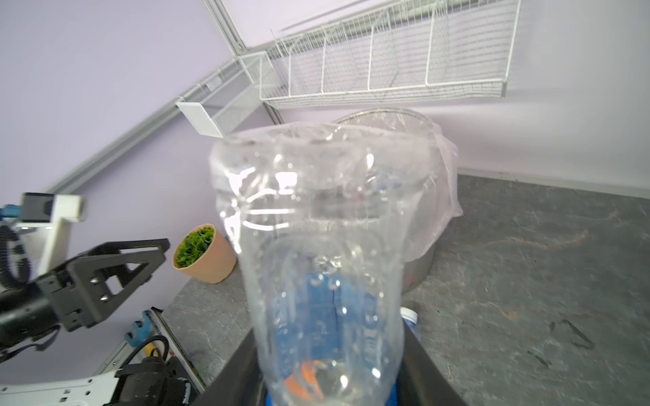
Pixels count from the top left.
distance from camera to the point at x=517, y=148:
532 millimetres.
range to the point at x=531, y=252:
444 millimetres.
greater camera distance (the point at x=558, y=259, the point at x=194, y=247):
The point at x=194, y=247.
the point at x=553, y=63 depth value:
403 millimetres.
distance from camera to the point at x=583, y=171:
491 millimetres.
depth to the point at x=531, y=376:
342 millimetres.
